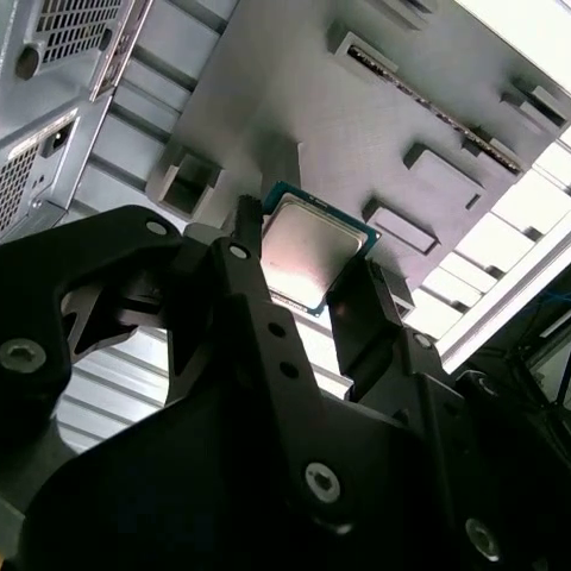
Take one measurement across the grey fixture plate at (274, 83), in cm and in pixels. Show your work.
Real size: about 19.4 cm
Edge pixels: (204, 73), (498, 164)
Size in pixels = sqrt((498 - 204)^2 + (164 - 73)^2) = 308 px
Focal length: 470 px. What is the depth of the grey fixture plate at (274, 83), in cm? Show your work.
Depth = focal length * real size / size in pixels = 470 * 19.4 / 308 = 29.6 cm
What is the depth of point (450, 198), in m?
0.331
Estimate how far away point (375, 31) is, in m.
0.278
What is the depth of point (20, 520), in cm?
5.6
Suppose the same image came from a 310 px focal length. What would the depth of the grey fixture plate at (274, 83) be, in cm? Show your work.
Depth = focal length * real size / size in pixels = 310 * 19.4 / 308 = 19.5 cm
